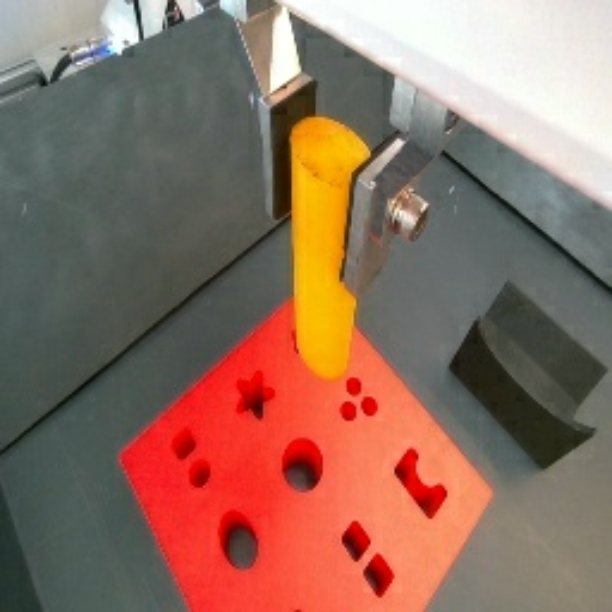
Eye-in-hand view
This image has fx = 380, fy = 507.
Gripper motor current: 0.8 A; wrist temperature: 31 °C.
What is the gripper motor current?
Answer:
The gripper motor current is 0.8 A.
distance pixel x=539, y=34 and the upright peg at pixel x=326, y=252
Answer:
9.2 centimetres
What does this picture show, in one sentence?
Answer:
It shows a robot gripper holding a yellow cylinder over a red board with shaped holes.
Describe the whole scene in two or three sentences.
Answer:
A metal gripper holds a yellow cylinder above a red board with holes of various shapes cut into it. A dark block with a curved cutout sits to the right on a grey surface. Dark panels stand around the work area.
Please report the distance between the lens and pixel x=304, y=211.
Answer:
14.2 centimetres
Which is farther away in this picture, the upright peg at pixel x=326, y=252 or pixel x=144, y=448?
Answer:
Pixel x=144, y=448
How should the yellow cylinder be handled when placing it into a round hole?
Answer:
Keep it upright and lined up with the hole, then lower it slowly and gently.
